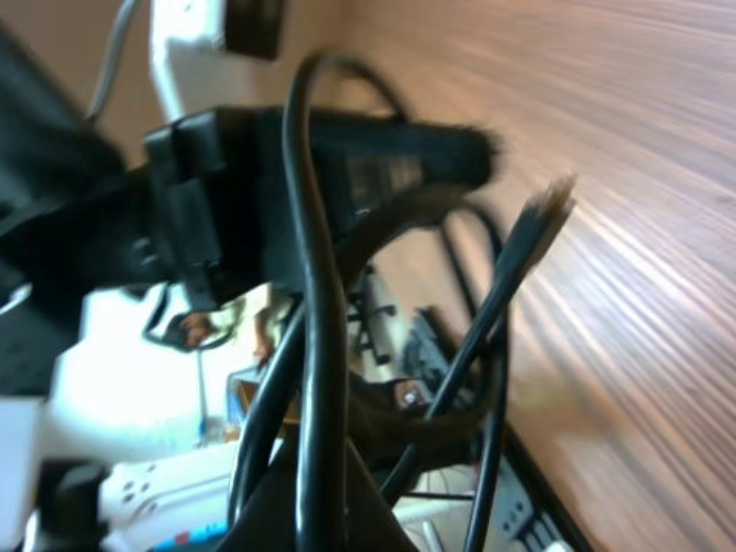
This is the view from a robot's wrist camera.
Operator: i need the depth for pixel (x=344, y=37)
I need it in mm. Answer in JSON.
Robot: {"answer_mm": 753}
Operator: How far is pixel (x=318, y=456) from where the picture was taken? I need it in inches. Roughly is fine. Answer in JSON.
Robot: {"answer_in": 3}
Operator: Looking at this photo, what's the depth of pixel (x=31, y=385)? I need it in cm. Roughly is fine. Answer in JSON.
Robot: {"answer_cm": 24}
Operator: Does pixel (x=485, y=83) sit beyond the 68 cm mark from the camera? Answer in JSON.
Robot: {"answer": false}
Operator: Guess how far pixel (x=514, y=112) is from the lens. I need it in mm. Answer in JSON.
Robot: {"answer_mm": 421}
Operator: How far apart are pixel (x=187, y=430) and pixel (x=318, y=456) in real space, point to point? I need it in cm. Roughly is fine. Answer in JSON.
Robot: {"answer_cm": 369}
